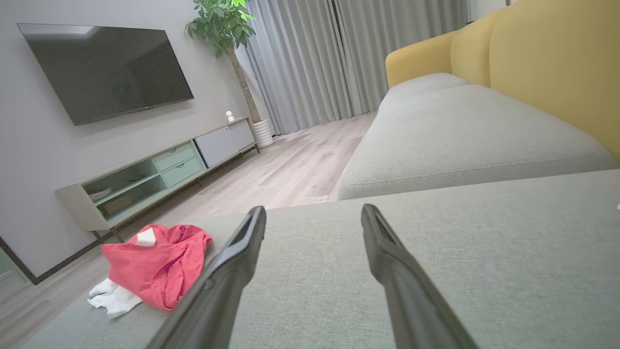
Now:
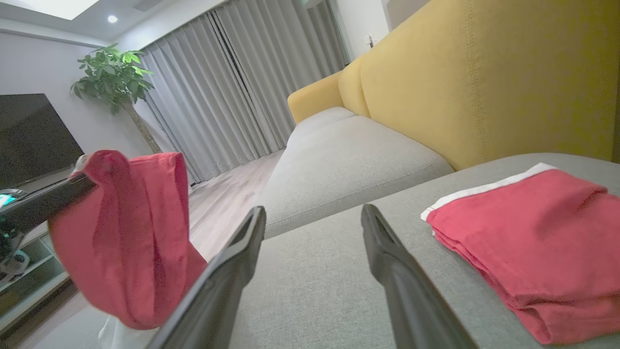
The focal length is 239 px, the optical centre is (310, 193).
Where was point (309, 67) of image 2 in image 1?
[418, 23]
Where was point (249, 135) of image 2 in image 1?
[335, 94]
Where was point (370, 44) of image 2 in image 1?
[505, 2]
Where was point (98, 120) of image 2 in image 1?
[204, 61]
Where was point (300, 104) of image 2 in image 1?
[398, 65]
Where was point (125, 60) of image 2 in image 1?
[233, 3]
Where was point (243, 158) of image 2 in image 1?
[324, 117]
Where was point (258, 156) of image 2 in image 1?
[340, 117]
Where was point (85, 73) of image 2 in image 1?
[198, 14]
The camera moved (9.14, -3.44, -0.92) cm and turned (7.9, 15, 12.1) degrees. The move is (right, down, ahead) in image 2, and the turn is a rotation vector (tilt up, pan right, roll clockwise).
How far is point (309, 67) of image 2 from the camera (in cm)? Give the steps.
Match in image 1: (418, 23)
Lens distortion: small
Corrected for the turn = (418, 23) rotated by (-7.9, -15, -12.1) degrees = (315, 66)
Shift in x = 315 - 309 = 6 px, too small to triangulate
Depth: about 328.0 cm
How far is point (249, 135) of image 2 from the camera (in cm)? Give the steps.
Match in image 1: (335, 94)
Lens distortion: small
Corrected for the turn = (335, 94) rotated by (-7.9, -15, -12.1) degrees = (255, 133)
Shift in x = 255 - 249 = 6 px, too small to triangulate
Depth: about 363.9 cm
